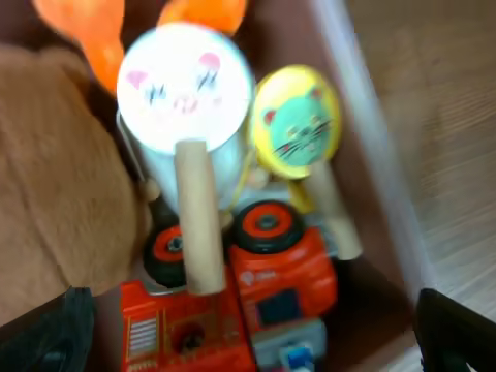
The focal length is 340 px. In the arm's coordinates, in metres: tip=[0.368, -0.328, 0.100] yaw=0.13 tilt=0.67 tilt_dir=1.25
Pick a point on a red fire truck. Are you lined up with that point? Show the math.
Red fire truck: at (236, 301)
Going straight down, the gripper lands at: (223, 287)
Gap right in the image ≈ 0.006 m
Gap up in the image ≈ -0.006 m
Image right, in the arm's axes = (cos(yaw), sin(yaw)) = (cos(0.13), sin(0.13)) = (0.992, 0.130)
Image up, in the arm's axes = (-sin(yaw), cos(yaw)) = (-0.130, 0.992)
Move = gap right × image right + gap up × image up = 0.006 × (0.992, 0.130) + (-0.006) × (-0.130, 0.992) = (0.007, -0.005) m
New position = tip + move = (0.368, -0.328) + (0.007, -0.005) = (0.375, -0.333) m
Distance to move = √(0.007² + (-0.005)²) = 0.009 m
Lined up (within 0.02 m)? 0.009 < 0.02, so yes
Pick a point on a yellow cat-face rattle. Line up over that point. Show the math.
Yellow cat-face rattle: at (297, 115)
Going straight down, the gripper lands at: (223, 287)
Gap right in the image ≈ 0.032 m
Gap up in the image ≈ 0.073 m
Image right, in the arm's axes = (cos(yaw), sin(yaw)) = (cos(0.13), sin(0.13)) = (0.992, 0.130)
Image up, in the arm's axes = (-sin(yaw), cos(yaw)) = (-0.130, 0.992)
Move = gap right × image right + gap up × image up = 0.032 × (0.992, 0.130) + 0.073 × (-0.130, 0.992) = (0.022, 0.077) m
New position = tip + move = (0.368, -0.328) + (0.022, 0.077) = (0.390, -0.251) m
Distance to move = √(0.022² + 0.077²) = 0.080 m
Lined up before the move (within 0.02 m)? 0.080 ≥ 0.02, so no
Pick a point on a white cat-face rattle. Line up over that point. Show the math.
White cat-face rattle: at (184, 83)
Going straight down, the gripper lands at: (223, 287)
Gap right in the image ≈ -0.018 m
Gap up in the image ≈ 0.075 m
Image right, in the arm's axes = (cos(yaw), sin(yaw)) = (cos(0.13), sin(0.13)) = (0.992, 0.130)
Image up, in the arm's axes = (-sin(yaw), cos(yaw)) = (-0.130, 0.992)
Move = gap right × image right + gap up × image up = -0.018 × (0.992, 0.130) + 0.075 × (-0.130, 0.992) = (-0.028, 0.072) m
New position = tip + move = (0.368, -0.328) + (-0.028, 0.072) = (0.340, -0.256) m
Distance to move = √((-0.028)² + 0.072²) = 0.077 m
Lined up before the move (within 0.02 m)? 0.077 ≥ 0.02, so no
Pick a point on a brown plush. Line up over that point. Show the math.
Brown plush: at (19, 176)
Going straight down, the gripper lands at: (223, 287)
Gap right in the image ≈ -0.068 m
Gap up in the image ≈ 0.037 m
Image right, in the arm's axes = (cos(yaw), sin(yaw)) = (cos(0.13), sin(0.13)) = (0.992, 0.130)
Image up, in the arm's axes = (-sin(yaw), cos(yaw)) = (-0.130, 0.992)
Move = gap right × image right + gap up × image up = -0.068 × (0.992, 0.130) + 0.037 × (-0.130, 0.992) = (-0.072, 0.028) m
New position = tip + move = (0.368, -0.328) + (-0.072, 0.028) = (0.296, -0.300) m
Distance to move = √((-0.072)² + 0.028²) = 0.077 m
Lined up before the move (within 0.02 m)? 0.077 ≥ 0.02, so no
